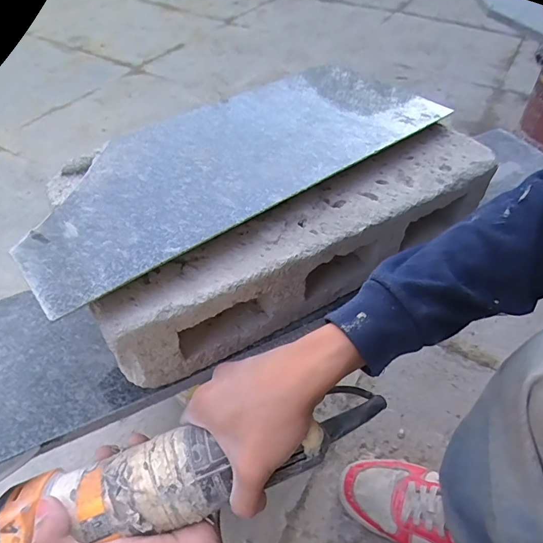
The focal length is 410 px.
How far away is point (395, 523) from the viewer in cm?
53.8

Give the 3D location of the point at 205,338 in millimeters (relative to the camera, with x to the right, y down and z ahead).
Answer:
(-55, 56, 340)

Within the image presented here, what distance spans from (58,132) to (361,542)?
1.358 meters

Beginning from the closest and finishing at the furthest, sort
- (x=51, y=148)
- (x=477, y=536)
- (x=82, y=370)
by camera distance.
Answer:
(x=82, y=370), (x=477, y=536), (x=51, y=148)

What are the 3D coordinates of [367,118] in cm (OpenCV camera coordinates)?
(9.8, -15.6, 41.8)

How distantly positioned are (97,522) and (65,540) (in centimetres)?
1.9

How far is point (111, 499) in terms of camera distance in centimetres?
26.2

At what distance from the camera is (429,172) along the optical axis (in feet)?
1.292

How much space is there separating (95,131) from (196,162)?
43.78 inches

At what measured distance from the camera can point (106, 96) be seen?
4.862 feet

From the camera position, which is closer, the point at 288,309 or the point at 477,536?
the point at 288,309

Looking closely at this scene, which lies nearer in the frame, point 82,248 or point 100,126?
point 82,248

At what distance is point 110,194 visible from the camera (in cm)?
32.9

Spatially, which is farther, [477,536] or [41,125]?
[41,125]

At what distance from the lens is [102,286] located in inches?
10.31

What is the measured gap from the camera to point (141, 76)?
1584mm

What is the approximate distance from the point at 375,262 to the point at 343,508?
402 millimetres

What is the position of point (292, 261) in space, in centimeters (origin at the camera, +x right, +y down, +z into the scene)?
(1.6, -0.7, 31.5)

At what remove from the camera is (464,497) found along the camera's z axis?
0.429 metres

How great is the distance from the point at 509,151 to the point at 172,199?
1.760ft

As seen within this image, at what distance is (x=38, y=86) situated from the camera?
4.924ft

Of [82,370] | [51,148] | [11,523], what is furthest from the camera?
[51,148]

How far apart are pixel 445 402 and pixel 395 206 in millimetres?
489
